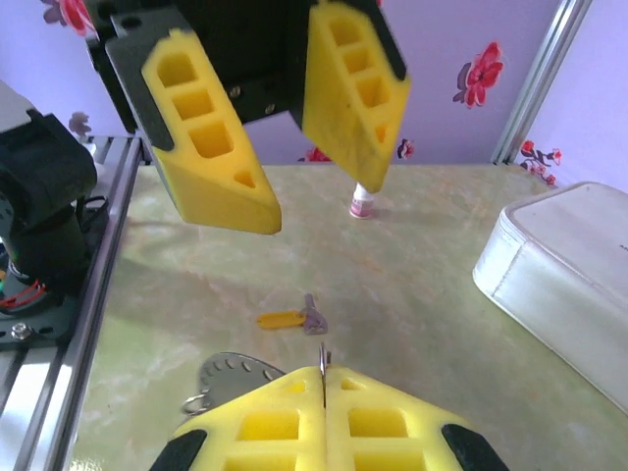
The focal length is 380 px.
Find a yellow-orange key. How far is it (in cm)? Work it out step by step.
Location: (269, 321)
Opposite edges: (257, 323), (305, 317)
Apparent size = √((305 - 257)² + (323 - 317)²) = 48 px
Actual size ≈ 4.7 cm
Distance = focal length × actual size / apparent size = 380 × 4.7 / 48 = 37.2 cm
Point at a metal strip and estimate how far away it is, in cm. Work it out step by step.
Location: (542, 82)
Opposite edges: (528, 74), (550, 85)
Apparent size = √((550 - 528)² + (85 - 74)²) = 25 px
Actual size ≈ 4.6 cm
Distance = focal length × actual size / apparent size = 380 × 4.6 / 25 = 69.9 cm
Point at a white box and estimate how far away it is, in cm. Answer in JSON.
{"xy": [552, 265], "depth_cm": 36.5}
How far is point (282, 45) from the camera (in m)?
0.158
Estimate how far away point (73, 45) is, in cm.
54.5
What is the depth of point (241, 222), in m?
0.118
